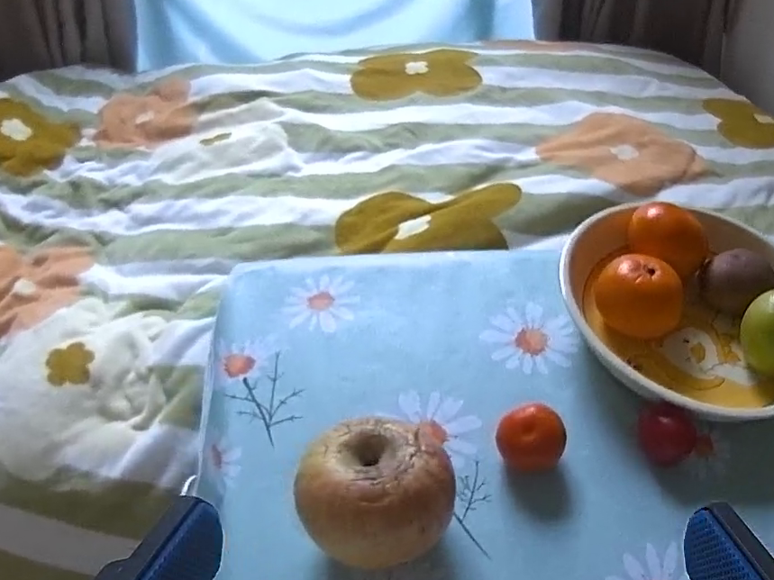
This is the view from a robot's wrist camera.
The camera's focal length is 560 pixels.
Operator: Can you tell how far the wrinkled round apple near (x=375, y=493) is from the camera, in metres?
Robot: 0.217 metres or so.
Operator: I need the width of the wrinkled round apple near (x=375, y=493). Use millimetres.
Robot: My estimate is 70 millimetres.
